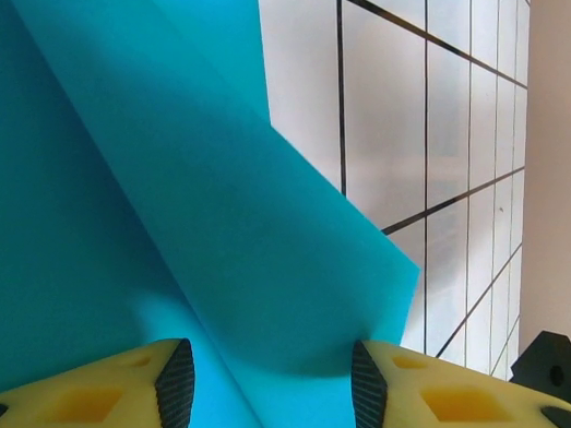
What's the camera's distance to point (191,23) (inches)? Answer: around 3.7 in
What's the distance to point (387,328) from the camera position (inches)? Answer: around 3.8 in
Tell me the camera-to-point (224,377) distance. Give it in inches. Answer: around 4.0 in
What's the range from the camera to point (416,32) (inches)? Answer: around 9.0 in
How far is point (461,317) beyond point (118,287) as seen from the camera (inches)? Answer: around 10.0 in
